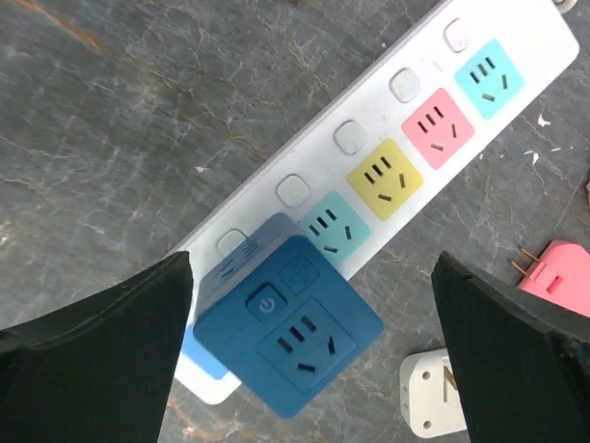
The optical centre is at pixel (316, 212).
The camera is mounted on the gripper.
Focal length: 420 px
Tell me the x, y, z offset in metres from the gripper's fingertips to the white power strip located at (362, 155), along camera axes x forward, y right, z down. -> 0.077, 0.026, -0.048
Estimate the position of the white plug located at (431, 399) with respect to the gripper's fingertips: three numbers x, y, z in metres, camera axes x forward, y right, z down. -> 0.125, 0.077, 0.106
